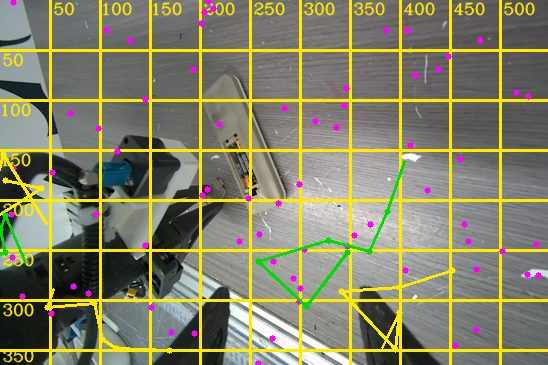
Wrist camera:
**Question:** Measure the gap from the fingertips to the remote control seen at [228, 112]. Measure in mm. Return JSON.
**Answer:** {"estimate_mm": 173}

